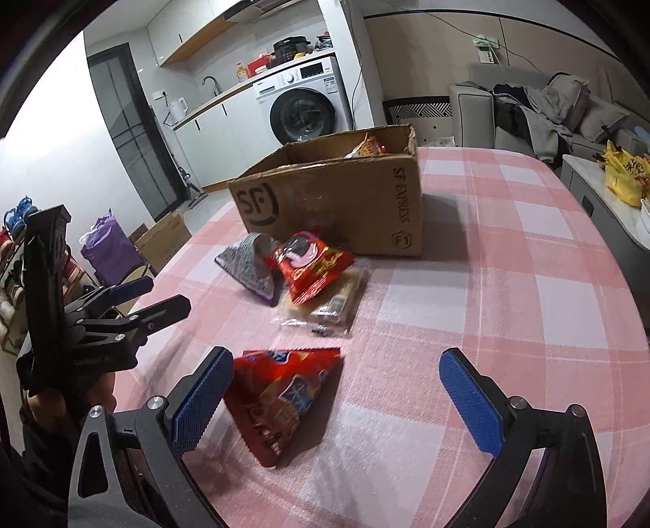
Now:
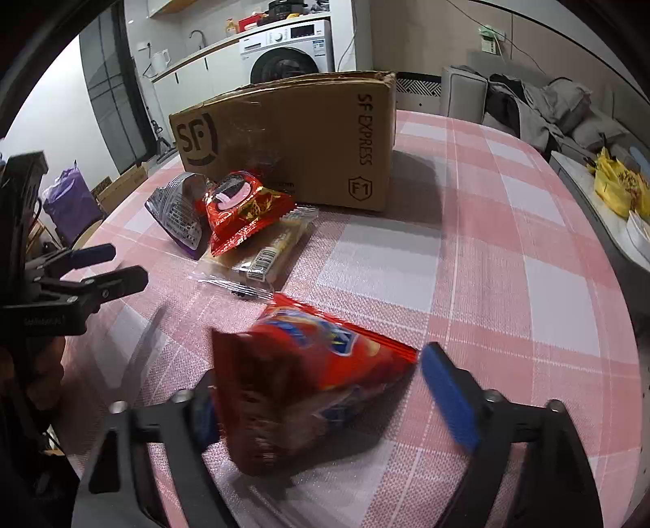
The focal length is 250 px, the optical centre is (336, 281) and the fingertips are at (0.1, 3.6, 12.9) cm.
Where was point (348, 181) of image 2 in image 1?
[392, 236]
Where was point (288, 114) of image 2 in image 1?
[338, 186]
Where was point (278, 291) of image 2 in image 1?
[349, 328]
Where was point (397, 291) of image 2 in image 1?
[438, 319]
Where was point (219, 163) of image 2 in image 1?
[280, 224]
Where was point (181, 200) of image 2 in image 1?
[254, 258]
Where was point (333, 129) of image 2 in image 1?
[377, 197]
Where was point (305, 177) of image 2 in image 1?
[357, 234]
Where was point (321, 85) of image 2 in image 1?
[363, 162]
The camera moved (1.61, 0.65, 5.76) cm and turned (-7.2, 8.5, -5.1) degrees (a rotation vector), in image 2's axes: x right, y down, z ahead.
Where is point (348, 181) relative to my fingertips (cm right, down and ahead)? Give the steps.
Same point in image 1: (392, 236)
Lens distortion: too large to triangulate
Estimated depth ≈ 19.3 cm
Right of the camera ≈ 1.0 cm
Down from the camera ≈ -8.1 cm
Offset = (right, down, depth) - fingertips = (1.0, -8.1, 19.3) - (0.1, 3.6, 12.9) = (0.9, -11.7, 6.4) cm
Is that point where the fingertips would close? no
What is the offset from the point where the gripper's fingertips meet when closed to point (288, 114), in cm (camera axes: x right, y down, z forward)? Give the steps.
Same point in image 1: (338, 186)
Lens distortion: too large to triangulate
Estimated depth ≈ 15.2 cm
Right of the camera ≈ -3.6 cm
Down from the camera ≈ -12.4 cm
Offset = (right, down, depth) - fingertips = (-3.6, -12.4, 15.2) - (0.1, 3.6, 12.9) = (-3.7, -16.0, 2.3) cm
Is that point where the fingertips would close? no
